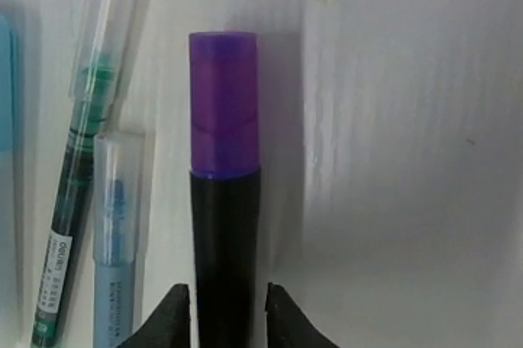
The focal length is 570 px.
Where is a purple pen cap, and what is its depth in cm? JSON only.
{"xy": [223, 57], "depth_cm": 12.9}
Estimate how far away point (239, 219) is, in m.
0.14
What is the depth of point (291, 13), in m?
0.14
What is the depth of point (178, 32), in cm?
15.1
